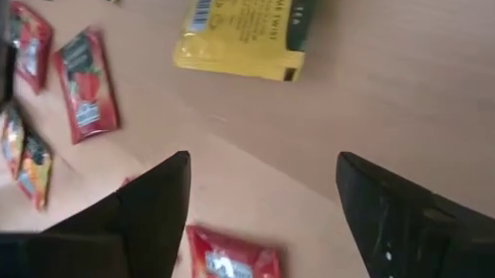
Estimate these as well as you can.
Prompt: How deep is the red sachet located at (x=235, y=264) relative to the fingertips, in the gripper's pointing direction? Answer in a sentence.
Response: The forward distance from the fingertips along the approach axis to the red sachet located at (x=235, y=264) is 1.2 in.

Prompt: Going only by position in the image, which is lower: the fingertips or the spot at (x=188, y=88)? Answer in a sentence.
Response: The fingertips are lower in the image.

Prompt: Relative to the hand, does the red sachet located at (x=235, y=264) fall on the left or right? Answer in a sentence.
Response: To grasp the red sachet located at (x=235, y=264), the jaws have to slide left.

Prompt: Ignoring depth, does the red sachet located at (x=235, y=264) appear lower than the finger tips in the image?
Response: Yes.

